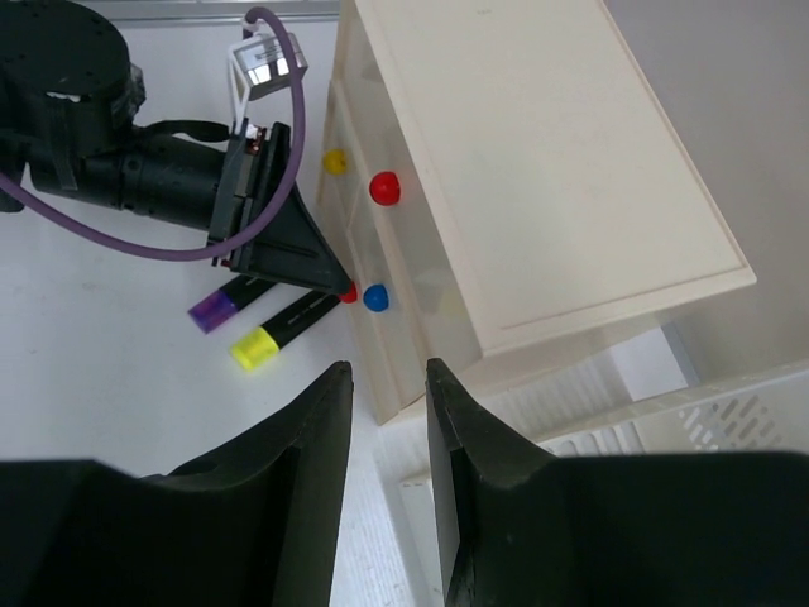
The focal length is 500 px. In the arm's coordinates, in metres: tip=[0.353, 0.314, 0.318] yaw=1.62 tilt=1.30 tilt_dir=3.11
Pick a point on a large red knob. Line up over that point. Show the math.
Large red knob: pixel (386, 190)
Where the gripper would land: (359, 407)
Error right in the image ≈ 0.016 m
Error up in the image ≈ 0.126 m
Image right, in the arm's axes = (cos(yaw), sin(yaw)) = (cos(1.62), sin(1.62)) = (-0.049, 0.999)
Image up, in the arm's axes = (-sin(yaw), cos(yaw)) = (-0.999, -0.049)
Move = error right × image right + error up × image up = 0.016 × (-0.049, 0.999) + 0.126 × (-0.999, -0.049) = (-0.127, 0.010) m
Target = tip + move = (0.353, 0.314) + (-0.127, 0.010) = (0.226, 0.324) m
Length of the move = √((-0.127)² + 0.010²) = 0.127 m
Lined up before moving (within 0.02 m)? 0.127 ≥ 0.02, so no
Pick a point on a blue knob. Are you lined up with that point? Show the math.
Blue knob: pixel (374, 297)
Where the gripper would land: (359, 407)
Error right in the image ≈ 0.027 m
Error up in the image ≈ 0.100 m
Image right, in the arm's axes = (cos(yaw), sin(yaw)) = (cos(1.62), sin(1.62)) = (-0.049, 0.999)
Image up, in the arm's axes = (-sin(yaw), cos(yaw)) = (-0.999, -0.049)
Move = error right × image right + error up × image up = 0.027 × (-0.049, 0.999) + 0.100 × (-0.999, -0.049) = (-0.101, 0.022) m
Target = tip + move = (0.353, 0.314) + (-0.101, 0.022) = (0.252, 0.336) m
Length of the move = √((-0.101)² + 0.022²) = 0.103 m
Lined up (within 0.02 m)? 0.103 ≥ 0.02, so no
